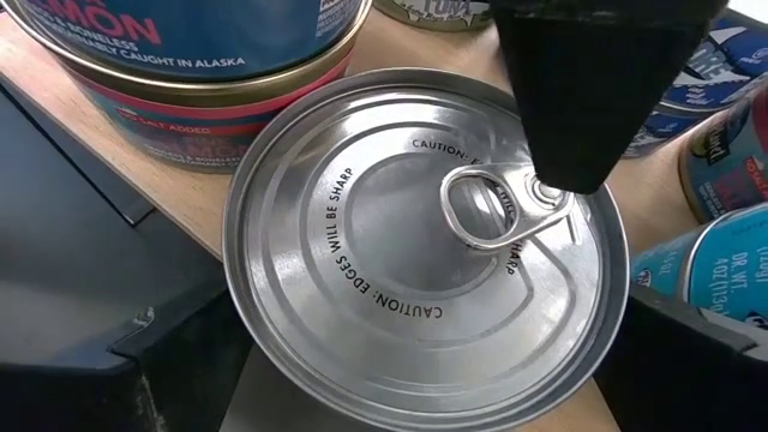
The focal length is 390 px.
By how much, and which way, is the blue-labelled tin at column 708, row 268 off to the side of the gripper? Should be 66 millimeters to the right.
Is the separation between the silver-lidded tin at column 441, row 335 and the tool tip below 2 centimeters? no
